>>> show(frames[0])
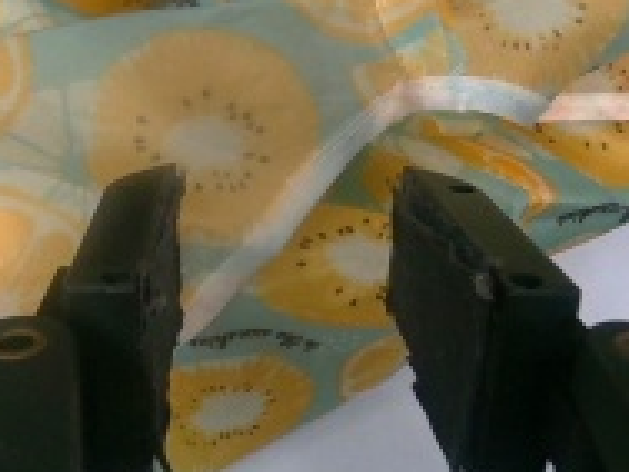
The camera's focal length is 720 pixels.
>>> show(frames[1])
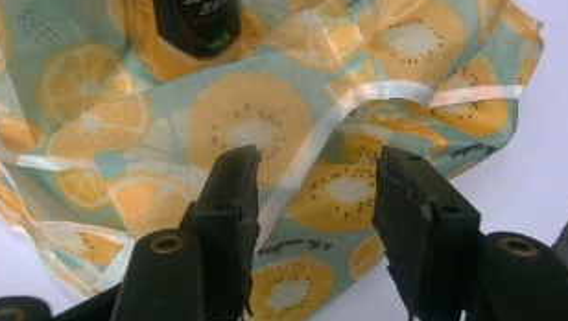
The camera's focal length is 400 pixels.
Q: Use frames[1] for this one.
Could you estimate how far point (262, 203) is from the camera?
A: 15.1cm
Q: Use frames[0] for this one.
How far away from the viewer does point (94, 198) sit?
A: 13.9cm
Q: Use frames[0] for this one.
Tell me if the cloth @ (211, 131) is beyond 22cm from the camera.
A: No
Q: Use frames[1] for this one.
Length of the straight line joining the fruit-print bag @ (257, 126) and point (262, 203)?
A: 2.9cm
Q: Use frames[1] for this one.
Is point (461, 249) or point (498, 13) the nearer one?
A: Point (461, 249)
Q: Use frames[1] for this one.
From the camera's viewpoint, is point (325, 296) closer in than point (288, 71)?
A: No
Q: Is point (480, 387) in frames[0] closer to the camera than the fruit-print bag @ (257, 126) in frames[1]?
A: Yes
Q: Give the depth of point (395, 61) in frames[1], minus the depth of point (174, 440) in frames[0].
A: -3.4cm
